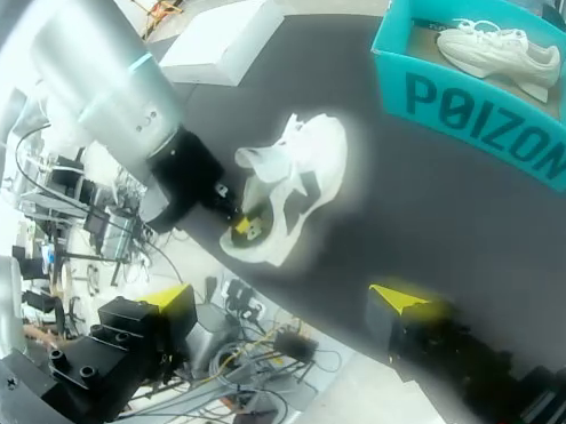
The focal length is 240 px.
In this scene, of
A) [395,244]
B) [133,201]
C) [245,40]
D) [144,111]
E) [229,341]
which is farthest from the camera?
[133,201]

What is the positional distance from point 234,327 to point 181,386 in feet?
1.85

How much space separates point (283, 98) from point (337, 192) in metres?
0.26

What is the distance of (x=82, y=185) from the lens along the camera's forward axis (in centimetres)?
186.0

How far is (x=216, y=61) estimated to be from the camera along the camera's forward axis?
0.49m

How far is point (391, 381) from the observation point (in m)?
0.86

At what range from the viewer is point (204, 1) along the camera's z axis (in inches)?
105.80

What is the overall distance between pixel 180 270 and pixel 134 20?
4672 millimetres

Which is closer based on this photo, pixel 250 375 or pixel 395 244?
pixel 395 244

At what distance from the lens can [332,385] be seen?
97.4 centimetres

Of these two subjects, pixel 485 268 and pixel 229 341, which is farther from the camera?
pixel 229 341

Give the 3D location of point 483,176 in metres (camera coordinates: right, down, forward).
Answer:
(0.335, -0.055, 0.298)

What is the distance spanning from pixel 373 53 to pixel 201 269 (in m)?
1.52

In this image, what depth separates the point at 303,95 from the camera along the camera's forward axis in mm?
480

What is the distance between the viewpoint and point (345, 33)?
46.4 centimetres

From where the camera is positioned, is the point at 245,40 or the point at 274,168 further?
the point at 245,40

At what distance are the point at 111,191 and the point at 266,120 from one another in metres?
2.32

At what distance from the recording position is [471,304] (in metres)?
0.28

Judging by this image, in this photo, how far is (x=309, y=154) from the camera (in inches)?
14.40

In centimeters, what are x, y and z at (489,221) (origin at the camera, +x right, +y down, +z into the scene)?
(33.4, 1.9, 28.4)

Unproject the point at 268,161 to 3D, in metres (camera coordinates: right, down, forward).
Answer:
(-0.020, -0.067, 0.316)

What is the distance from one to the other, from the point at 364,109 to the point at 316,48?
23.1 cm

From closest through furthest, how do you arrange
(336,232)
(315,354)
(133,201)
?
(336,232)
(315,354)
(133,201)
